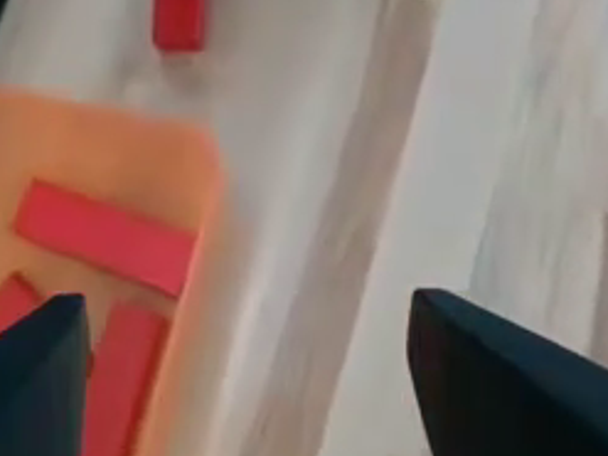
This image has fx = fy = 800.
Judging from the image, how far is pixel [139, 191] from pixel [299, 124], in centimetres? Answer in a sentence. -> Taking depth into account, pixel [139, 191] and pixel [299, 124] are 8.5 cm apart.
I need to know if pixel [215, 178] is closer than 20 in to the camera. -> yes
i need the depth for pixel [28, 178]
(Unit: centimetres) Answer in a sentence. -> The range from the camera to pixel [28, 178] is 38.8 cm.
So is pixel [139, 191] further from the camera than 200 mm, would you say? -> yes
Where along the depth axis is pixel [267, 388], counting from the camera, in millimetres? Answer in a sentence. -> Measured from the camera, pixel [267, 388] is 368 mm away.
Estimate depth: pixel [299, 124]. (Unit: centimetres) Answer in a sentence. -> From where the picture was taken, pixel [299, 124] is about 39.5 cm away.
